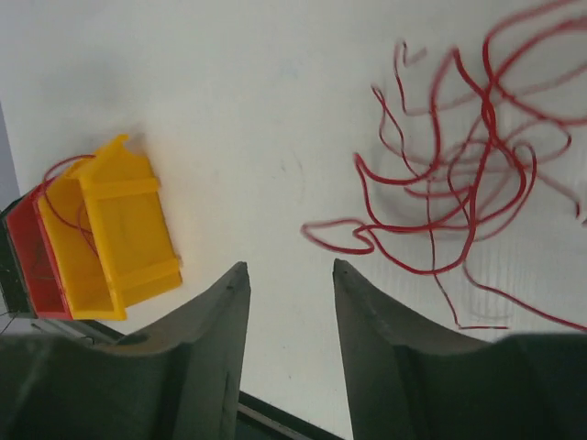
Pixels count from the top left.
Between the spot at pixel [428, 37] and the spot at pixel [331, 423], the one more in the foreground is the spot at pixel [428, 37].
Measured point to point, the spot at pixel [498, 19] and the spot at pixel [331, 423] are 31.8 centimetres apart.
Looking at the spot at pixel [498, 19] and the spot at pixel [461, 287], the camera sits closer to the spot at pixel [498, 19].
Measured from the camera, the closer of the spot at pixel [349, 98] and the spot at pixel [566, 192] is the spot at pixel [566, 192].
The z-distance from the camera to the spot at pixel [423, 38] is 21.0 centimetres.
Measured point to point, the spot at pixel [428, 37] and the spot at pixel [349, 98] are 5.9 centimetres apart.
